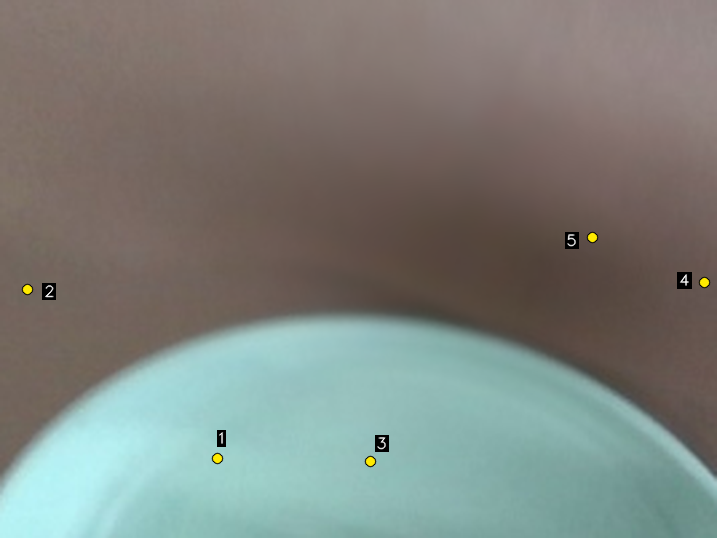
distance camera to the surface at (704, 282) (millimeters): 221
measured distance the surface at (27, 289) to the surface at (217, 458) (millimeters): 60
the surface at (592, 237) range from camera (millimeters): 225
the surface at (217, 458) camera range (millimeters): 245
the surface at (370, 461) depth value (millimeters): 239
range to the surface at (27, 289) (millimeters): 255
